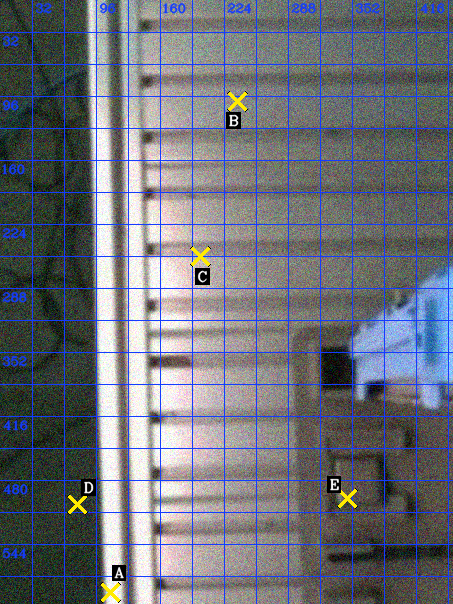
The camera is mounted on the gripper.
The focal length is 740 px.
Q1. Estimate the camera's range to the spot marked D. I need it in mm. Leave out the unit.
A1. 1377

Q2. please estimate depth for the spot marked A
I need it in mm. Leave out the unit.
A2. 521

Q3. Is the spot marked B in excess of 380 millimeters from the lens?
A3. Yes

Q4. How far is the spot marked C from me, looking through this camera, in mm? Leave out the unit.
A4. 541

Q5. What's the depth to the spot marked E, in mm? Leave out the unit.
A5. 495

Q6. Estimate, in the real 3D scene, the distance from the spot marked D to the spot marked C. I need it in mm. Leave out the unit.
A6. 966

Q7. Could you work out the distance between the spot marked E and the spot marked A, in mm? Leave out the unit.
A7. 183

